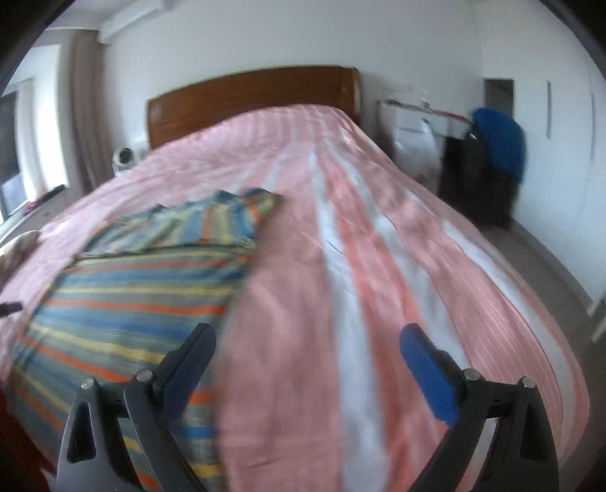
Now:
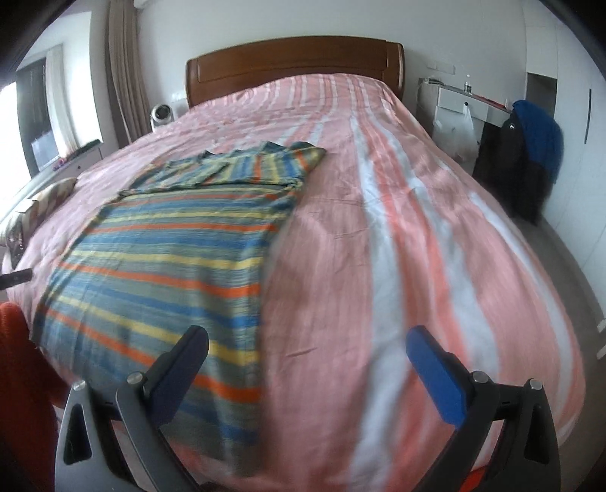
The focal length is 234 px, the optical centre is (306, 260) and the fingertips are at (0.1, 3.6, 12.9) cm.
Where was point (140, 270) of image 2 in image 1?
[90, 359]
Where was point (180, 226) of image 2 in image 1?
[128, 306]
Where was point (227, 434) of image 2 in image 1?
out of view
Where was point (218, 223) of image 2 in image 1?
[164, 303]
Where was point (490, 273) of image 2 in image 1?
[480, 326]
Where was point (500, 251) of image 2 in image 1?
[488, 295]
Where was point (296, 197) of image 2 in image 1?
[247, 262]
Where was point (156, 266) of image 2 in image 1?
[105, 357]
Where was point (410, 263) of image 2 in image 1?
[384, 334]
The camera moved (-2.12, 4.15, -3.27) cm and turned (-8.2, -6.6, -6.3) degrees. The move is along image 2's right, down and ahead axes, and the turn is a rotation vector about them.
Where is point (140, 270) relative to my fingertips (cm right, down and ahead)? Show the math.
Same point in image 1: (90, 359)
Lens distortion: too large to triangulate
Depth by eye ≈ 20.3 cm
Right of the camera ≈ -17.7 cm
Down from the camera ≈ 1.0 cm
Offset = (right, down, depth) − fingertips = (-17.7, 1.0, 20.3) − (0.1, 3.6, 12.9) = (-17.8, -2.6, 7.4) cm
Between the fingers? no
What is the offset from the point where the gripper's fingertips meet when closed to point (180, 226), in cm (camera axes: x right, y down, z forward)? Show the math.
Same point in image 1: (128, 306)
Lens distortion: too large to triangulate
Depth by eye ≈ 25.4 cm
Right of the camera ≈ -15.3 cm
Down from the camera ≈ -4.1 cm
Offset = (right, down, depth) − fingertips = (-15.3, -4.1, 25.4) − (0.1, 3.6, 12.9) = (-15.4, -7.7, 12.5) cm
Between the fingers? no
